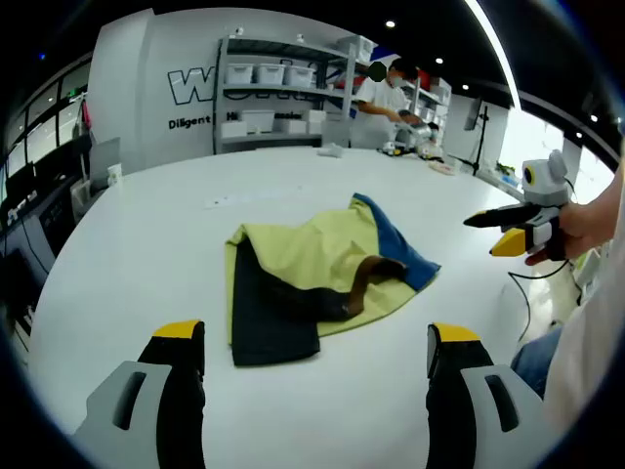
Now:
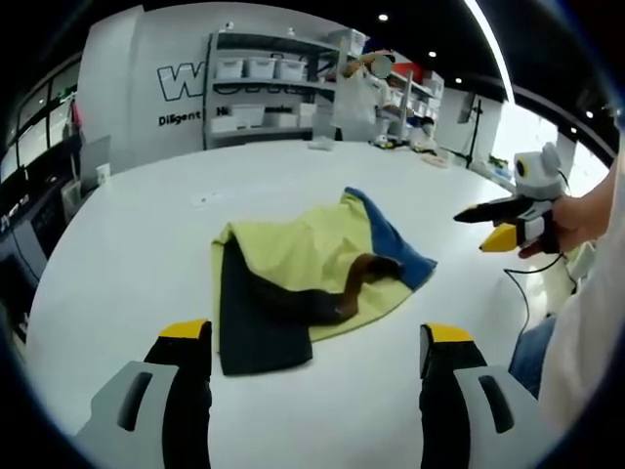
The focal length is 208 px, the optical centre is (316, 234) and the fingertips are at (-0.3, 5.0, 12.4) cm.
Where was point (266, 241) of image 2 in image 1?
[277, 243]
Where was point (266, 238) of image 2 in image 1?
[277, 240]
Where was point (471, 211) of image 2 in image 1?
[479, 216]
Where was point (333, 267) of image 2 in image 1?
[341, 268]
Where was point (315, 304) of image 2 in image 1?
[323, 301]
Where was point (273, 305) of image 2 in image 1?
[284, 301]
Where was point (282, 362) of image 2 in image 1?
[291, 354]
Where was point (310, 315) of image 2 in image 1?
[318, 311]
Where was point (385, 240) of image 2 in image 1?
[391, 244]
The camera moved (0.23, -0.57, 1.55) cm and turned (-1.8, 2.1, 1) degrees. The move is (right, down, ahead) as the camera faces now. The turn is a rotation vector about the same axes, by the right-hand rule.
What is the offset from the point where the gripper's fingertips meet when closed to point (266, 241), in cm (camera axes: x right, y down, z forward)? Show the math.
Match in image 1: (277, 243)
Lens distortion: small
Without the rotation = (277, 243) rotated by (1.8, -2.1, -1) degrees = (269, 237)
Shift in y = 237 - 241 = -4 px, too small to triangulate
Estimated depth: about 25.9 cm
Right of the camera: about -6.4 cm
Down from the camera: about 1.0 cm
From the fingertips = (right, down, depth) - fingertips = (-6.4, 1.0, 25.9) - (-0.3, 5.0, 12.4) = (-6.1, -4.0, 13.5) cm
Between the fingers? no
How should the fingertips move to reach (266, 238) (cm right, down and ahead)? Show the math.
Match in image 1: (277, 240)
Lens distortion: small
Without the rotation = (277, 240) rotated by (1.8, -2.1, -1) degrees = (269, 234)
Shift in y = 234 - 238 = -4 px, too small to triangulate
Estimated depth: about 26.4 cm
Right of the camera: about -6.5 cm
Down from the camera: about 0.6 cm
From the fingertips = (right, down, depth) - fingertips = (-6.5, 0.6, 26.4) - (-0.3, 5.0, 12.4) = (-6.2, -4.4, 14.0) cm
Between the fingers? no
